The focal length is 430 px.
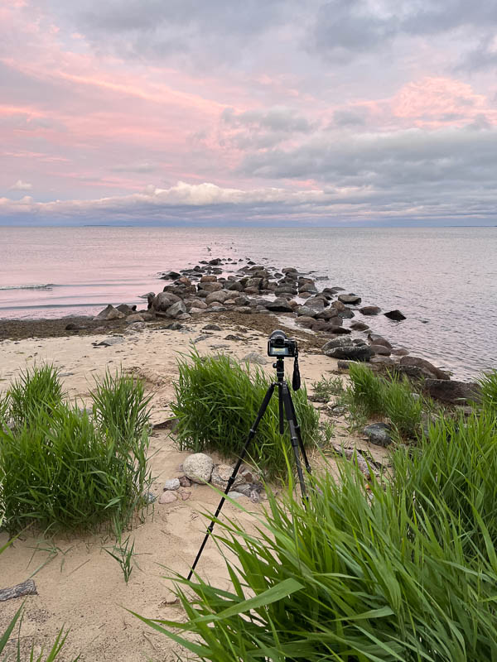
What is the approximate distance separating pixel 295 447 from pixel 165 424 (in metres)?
2.87

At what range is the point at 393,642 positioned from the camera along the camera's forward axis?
136cm

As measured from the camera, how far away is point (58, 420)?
134 inches

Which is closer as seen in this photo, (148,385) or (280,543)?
(280,543)

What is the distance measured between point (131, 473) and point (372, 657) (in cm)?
247

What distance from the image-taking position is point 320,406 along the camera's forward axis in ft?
21.2

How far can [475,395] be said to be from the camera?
729cm

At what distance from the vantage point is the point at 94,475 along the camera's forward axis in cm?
317

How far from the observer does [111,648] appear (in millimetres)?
2303

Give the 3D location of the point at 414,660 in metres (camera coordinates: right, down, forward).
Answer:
(0.52, 1.04, 1.35)

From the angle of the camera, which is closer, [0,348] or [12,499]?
[12,499]

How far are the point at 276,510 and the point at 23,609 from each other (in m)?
1.79

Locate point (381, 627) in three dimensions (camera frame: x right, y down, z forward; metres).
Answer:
(0.44, 0.99, 1.42)

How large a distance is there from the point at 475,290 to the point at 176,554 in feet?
92.5

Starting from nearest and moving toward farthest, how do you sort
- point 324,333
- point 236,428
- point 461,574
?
point 461,574 < point 236,428 < point 324,333

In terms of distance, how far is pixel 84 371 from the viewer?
8.34m

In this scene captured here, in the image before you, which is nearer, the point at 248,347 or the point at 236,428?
the point at 236,428

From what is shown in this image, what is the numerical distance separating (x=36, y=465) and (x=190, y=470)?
1.47 meters

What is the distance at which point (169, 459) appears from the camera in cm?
456

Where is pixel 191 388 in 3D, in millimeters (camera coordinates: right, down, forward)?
(-625, 634, 4707)

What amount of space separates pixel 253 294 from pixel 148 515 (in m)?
22.4

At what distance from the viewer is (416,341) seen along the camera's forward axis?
1499cm

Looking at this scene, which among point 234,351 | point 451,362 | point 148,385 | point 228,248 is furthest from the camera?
point 228,248
